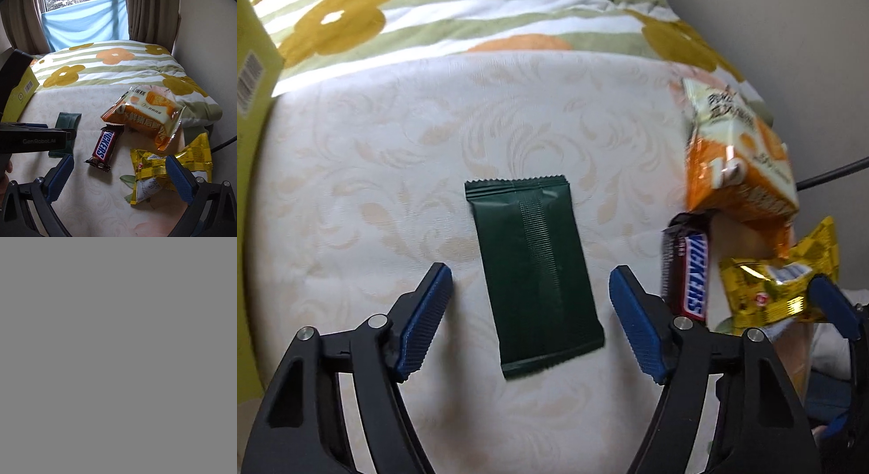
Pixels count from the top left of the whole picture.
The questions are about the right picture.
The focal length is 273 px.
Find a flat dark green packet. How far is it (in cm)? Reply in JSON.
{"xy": [537, 273], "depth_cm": 13.6}
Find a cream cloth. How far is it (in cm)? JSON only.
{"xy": [364, 158], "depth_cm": 13.6}
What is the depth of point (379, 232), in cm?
12.7
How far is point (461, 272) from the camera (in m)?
0.130
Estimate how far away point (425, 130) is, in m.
0.147
